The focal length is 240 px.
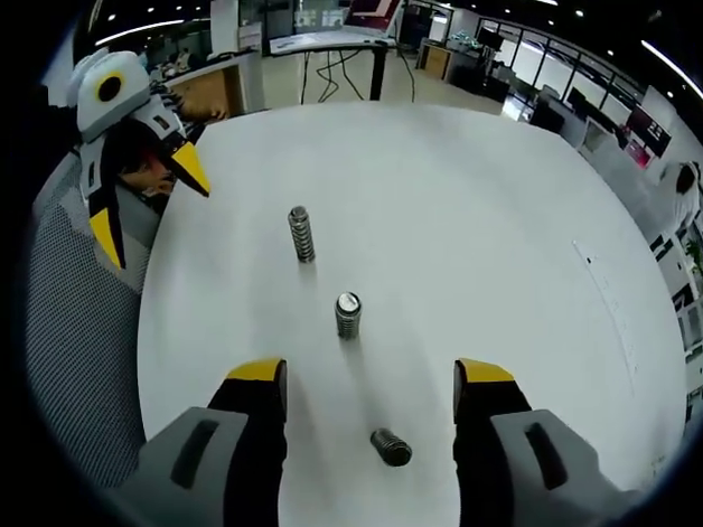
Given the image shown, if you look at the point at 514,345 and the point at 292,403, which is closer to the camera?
the point at 292,403

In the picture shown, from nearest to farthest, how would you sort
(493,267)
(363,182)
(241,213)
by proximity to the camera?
(493,267), (241,213), (363,182)

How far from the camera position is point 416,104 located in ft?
1.51

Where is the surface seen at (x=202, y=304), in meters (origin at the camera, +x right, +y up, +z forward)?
(-0.137, -0.038, 0.184)

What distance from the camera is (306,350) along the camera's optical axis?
16.9 cm

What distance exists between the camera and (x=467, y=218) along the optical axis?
10.01 inches

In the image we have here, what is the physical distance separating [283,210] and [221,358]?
16.3cm

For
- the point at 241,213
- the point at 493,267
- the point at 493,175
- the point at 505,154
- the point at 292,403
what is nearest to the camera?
the point at 292,403

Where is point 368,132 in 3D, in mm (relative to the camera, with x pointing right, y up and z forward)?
(27, 219, 354)

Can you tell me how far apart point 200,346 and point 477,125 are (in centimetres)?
63.7

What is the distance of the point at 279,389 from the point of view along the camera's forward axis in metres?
0.08

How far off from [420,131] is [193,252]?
0.41m

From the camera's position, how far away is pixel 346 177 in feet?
0.93

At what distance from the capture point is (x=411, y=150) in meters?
0.33

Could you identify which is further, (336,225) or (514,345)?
(336,225)

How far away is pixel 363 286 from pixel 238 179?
222 mm

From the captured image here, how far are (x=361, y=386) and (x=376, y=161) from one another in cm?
27.5

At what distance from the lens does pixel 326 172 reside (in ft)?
0.94

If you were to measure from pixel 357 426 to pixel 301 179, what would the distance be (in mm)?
268

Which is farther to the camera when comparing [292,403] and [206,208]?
[206,208]

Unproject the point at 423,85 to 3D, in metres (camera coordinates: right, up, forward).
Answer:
(1.092, 2.781, 2.811)

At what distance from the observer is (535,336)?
0.17 metres

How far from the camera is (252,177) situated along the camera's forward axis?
28.1cm
